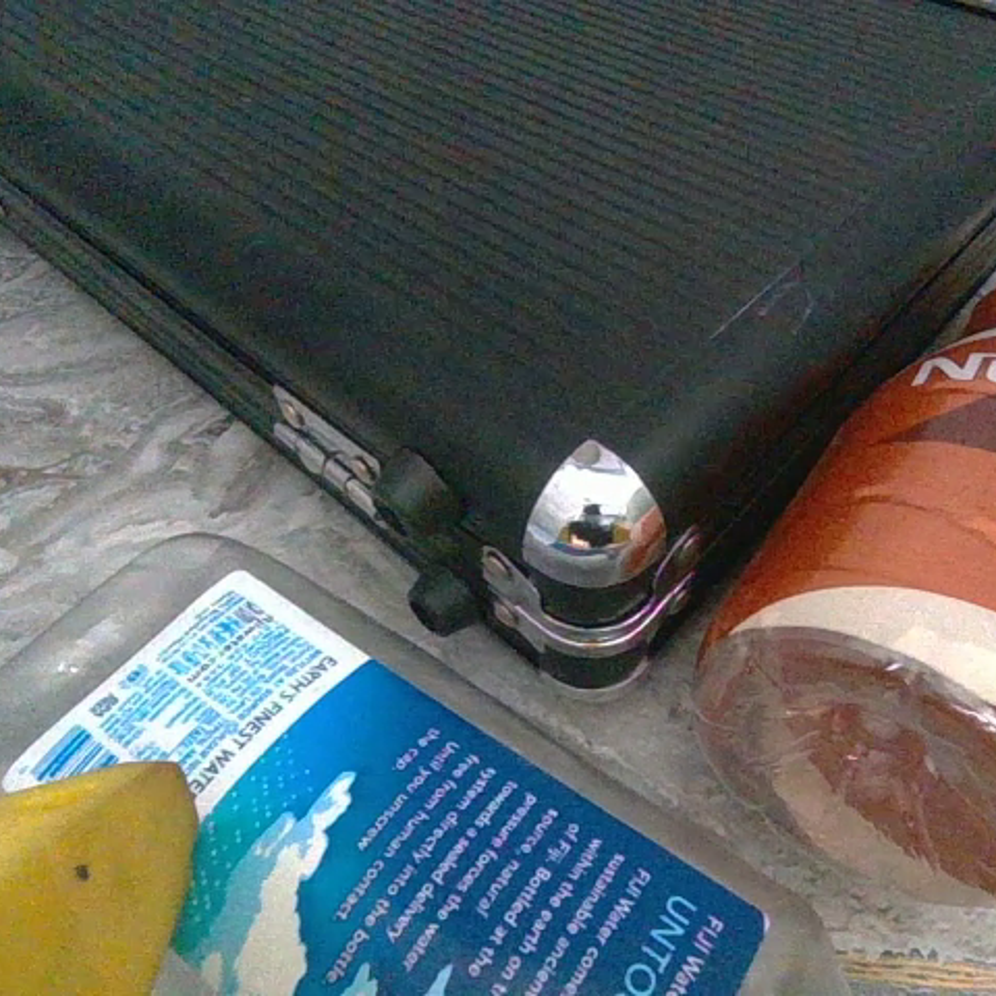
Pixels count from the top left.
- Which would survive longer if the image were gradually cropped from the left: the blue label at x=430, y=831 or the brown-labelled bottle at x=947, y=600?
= the brown-labelled bottle
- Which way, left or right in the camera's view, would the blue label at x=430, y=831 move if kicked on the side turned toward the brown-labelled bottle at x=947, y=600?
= left
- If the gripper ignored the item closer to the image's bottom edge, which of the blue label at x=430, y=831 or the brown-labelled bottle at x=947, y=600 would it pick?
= the brown-labelled bottle
